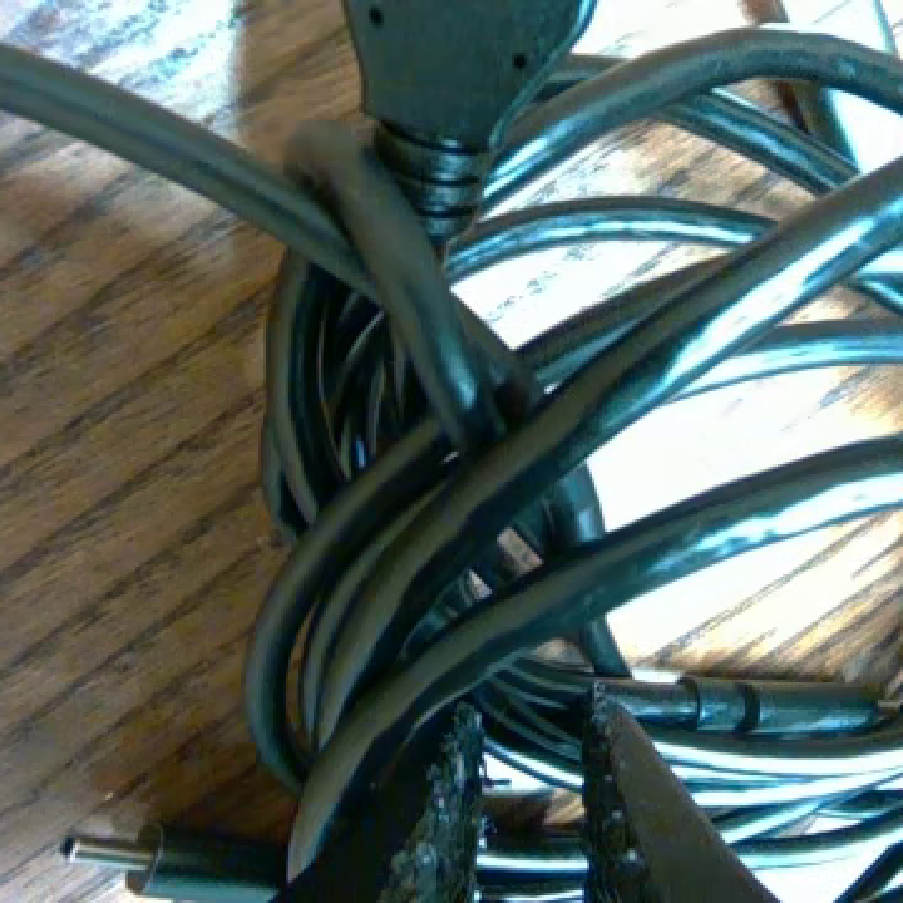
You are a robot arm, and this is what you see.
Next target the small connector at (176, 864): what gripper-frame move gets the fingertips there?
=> 4 cm left, then 1 cm down, then 1 cm back
